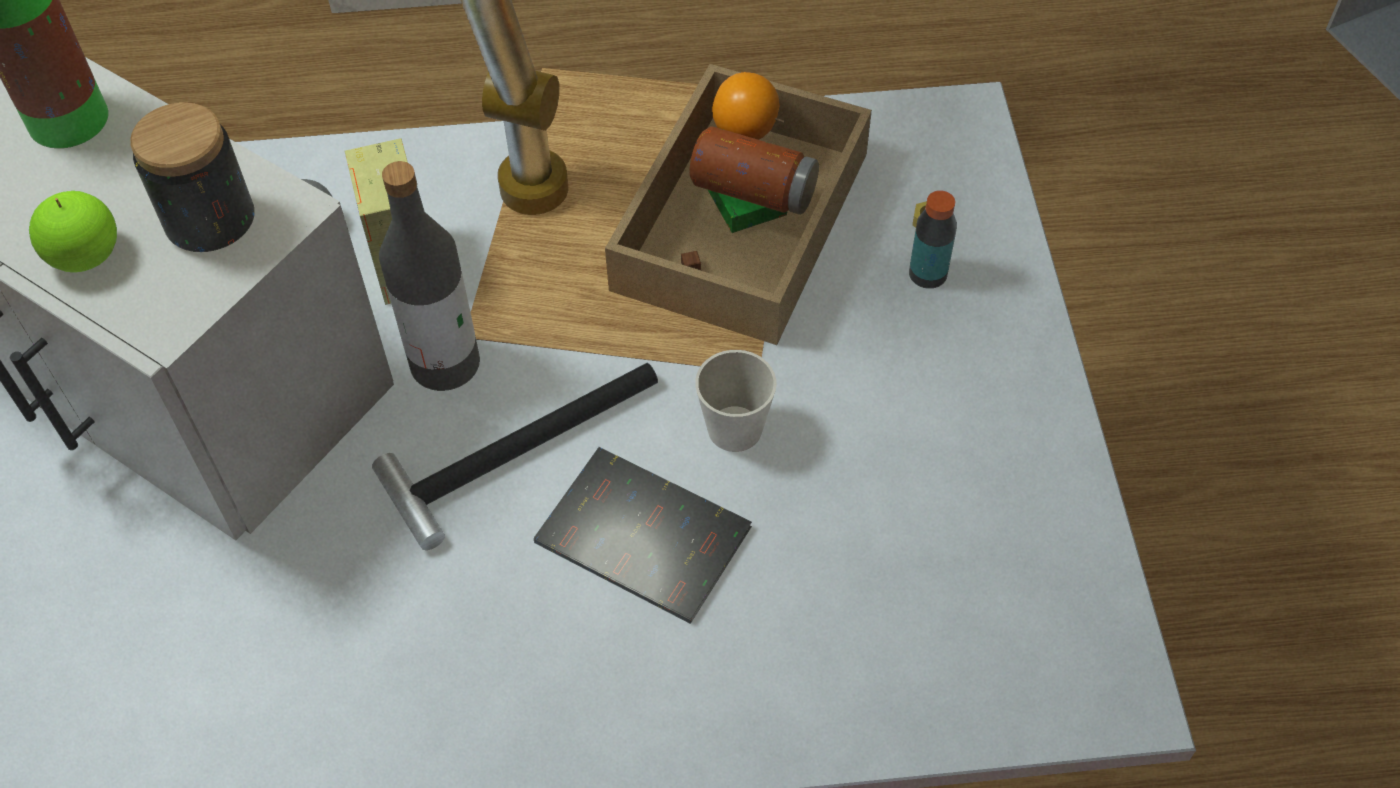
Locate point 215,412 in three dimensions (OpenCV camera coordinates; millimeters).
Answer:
(-441, 17, 1425)

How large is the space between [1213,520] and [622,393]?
119.9 centimetres

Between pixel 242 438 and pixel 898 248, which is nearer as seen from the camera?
pixel 242 438

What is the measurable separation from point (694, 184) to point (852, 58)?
1344mm

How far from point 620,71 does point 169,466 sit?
65.84 inches

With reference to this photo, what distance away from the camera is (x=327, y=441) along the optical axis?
1.616m

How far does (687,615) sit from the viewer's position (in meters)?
1.509

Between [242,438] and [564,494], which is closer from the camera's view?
[242,438]

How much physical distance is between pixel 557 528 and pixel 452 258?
0.940ft

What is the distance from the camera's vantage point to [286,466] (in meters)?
1.571

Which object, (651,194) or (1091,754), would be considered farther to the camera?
(651,194)

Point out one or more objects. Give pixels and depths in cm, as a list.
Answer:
- hammer (496,454): 159.8 cm
- book (643,534): 155.9 cm

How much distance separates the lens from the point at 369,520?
158.3 cm

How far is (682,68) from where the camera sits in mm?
2996

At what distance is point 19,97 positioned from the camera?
1.426 meters

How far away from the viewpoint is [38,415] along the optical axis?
1657 mm

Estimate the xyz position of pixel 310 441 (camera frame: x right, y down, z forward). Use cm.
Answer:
(-39.5, 4.8, 158.7)

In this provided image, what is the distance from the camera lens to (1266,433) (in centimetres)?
252.2
